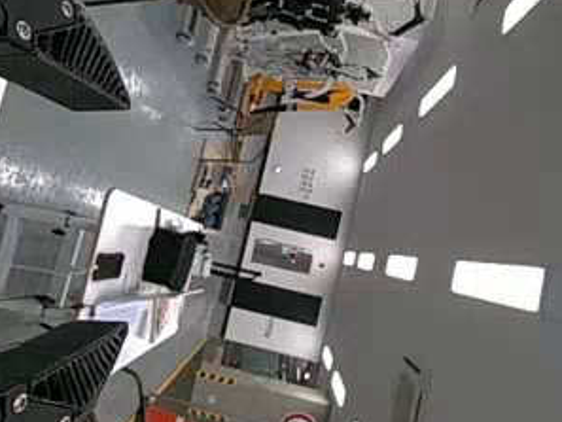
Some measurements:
Seen from the camera, pixel column 559, row 366 lies at a depth of 6.9 feet.
Seen from the camera, pixel column 63, row 118 lies at a depth of 6.5 feet.
Seen from the camera, pixel column 309, row 282 lies at a depth of 29.8 feet.
Seen from the camera, pixel column 114, row 400 lies at a depth of 12.0 feet.
Seen from the camera, pixel column 201, row 55 lies at a depth of 12.0 feet.
Seen from the camera, pixel column 146, row 120 lies at a depth of 9.6 feet.
Pixel column 460, row 133 has a depth from the camera of 13.8 feet.
